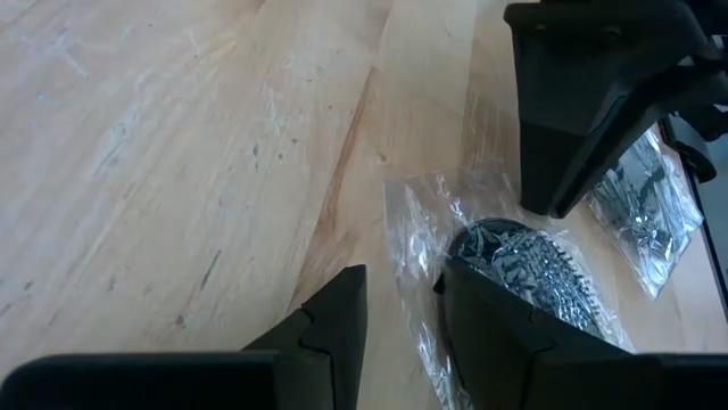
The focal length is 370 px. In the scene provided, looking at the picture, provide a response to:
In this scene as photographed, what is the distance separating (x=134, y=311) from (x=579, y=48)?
157mm

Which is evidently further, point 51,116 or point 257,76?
point 257,76

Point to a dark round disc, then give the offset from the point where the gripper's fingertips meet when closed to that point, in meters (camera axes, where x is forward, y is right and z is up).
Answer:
[526,271], offset (0.024, 0.048, -0.004)

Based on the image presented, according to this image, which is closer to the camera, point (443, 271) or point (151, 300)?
point (151, 300)

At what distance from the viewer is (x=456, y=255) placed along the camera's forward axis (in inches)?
4.85

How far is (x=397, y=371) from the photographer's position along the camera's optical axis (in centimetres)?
10.2

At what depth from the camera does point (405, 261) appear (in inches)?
4.53

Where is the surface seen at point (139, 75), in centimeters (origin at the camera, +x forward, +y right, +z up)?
(9.1, -5.7, 3.3)

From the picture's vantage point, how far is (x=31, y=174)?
0.075 meters

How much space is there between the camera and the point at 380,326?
10.4cm

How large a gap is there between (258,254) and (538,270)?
0.102m

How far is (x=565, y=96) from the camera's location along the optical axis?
0.430 feet

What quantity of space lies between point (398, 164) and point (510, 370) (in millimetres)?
80

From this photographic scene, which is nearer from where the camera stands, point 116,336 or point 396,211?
point 116,336

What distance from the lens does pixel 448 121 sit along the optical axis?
152 millimetres

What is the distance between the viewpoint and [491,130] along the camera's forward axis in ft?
0.534

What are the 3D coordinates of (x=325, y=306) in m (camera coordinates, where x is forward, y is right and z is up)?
(0.075, -0.008, -0.020)

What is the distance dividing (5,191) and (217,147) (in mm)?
42
